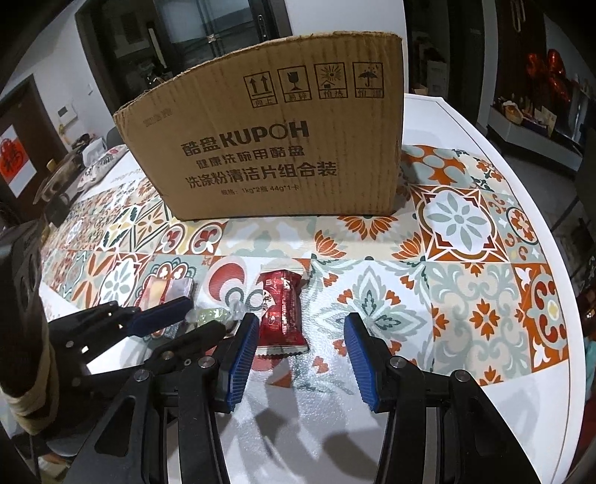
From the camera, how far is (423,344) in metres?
0.13

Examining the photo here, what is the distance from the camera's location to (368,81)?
0.10m

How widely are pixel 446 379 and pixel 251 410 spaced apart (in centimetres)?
11.6

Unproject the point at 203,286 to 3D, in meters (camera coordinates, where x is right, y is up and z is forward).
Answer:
(-0.085, -0.026, 0.185)

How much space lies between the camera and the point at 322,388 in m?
0.12

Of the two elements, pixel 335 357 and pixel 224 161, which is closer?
pixel 335 357

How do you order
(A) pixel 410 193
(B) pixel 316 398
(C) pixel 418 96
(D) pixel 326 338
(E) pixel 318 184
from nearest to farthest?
(B) pixel 316 398 → (D) pixel 326 338 → (E) pixel 318 184 → (A) pixel 410 193 → (C) pixel 418 96

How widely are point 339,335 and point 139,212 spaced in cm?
33.6

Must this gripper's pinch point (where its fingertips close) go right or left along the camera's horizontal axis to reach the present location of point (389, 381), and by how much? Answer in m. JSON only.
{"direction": "right", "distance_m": 0.031}

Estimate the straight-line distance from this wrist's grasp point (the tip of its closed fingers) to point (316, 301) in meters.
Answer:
0.03

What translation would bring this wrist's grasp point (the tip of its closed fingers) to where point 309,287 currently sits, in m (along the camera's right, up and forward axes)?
(0.005, 0.013, 0.038)

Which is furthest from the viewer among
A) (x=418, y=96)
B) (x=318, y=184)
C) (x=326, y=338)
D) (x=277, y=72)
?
(x=418, y=96)

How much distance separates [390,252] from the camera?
0.563 ft

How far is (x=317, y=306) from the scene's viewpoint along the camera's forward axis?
15.7cm

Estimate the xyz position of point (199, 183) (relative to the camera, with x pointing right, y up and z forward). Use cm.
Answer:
(-9.2, 6.6, 18.6)

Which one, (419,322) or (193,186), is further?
(193,186)

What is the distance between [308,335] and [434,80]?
11.752 ft

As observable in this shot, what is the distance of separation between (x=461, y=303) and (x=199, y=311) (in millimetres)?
203

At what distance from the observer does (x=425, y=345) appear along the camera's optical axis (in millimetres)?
126

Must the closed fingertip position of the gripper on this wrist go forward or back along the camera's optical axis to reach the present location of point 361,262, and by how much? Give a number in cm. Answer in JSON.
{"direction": "forward", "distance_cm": 4.2}

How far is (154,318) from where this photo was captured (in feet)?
0.45

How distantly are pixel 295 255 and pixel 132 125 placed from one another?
0.602ft

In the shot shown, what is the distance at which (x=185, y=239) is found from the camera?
225 millimetres

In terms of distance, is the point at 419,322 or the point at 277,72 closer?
the point at 277,72

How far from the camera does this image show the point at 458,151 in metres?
0.24

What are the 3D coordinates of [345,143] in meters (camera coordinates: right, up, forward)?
(0.029, 0.075, 0.137)

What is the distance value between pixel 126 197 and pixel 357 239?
1.404 ft
